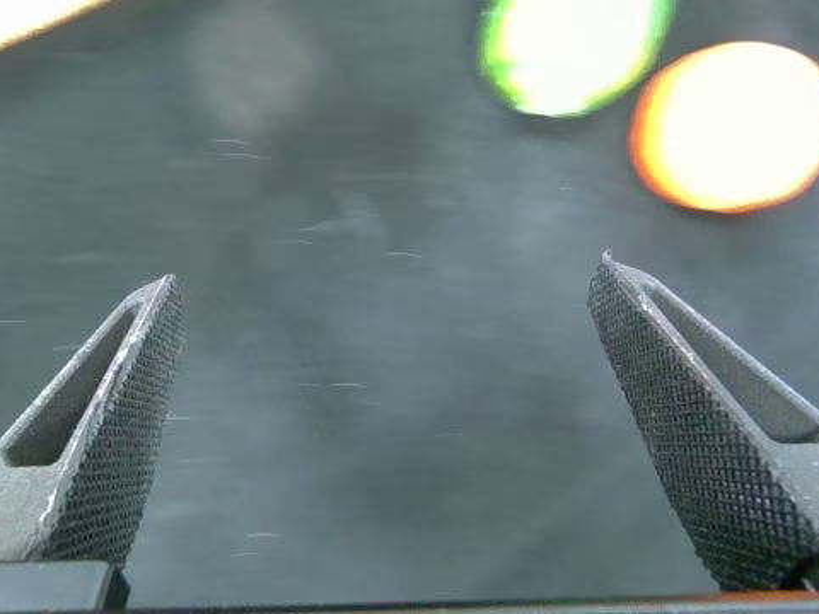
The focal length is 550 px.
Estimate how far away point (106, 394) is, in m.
0.089
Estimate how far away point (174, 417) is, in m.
0.221
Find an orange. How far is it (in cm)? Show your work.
Pixel: (737, 116)
Endpoints: (736, 43), (736, 212)
Apparent size = 212 - 43 = 169 px
Physical size: about 7.6 cm
Depth = focal length * physical size / apparent size = 550 * 7.6 / 169 = 24.7 cm
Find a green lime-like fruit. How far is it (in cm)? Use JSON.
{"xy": [567, 50], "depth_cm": 22.0}
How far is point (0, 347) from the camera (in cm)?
20.8
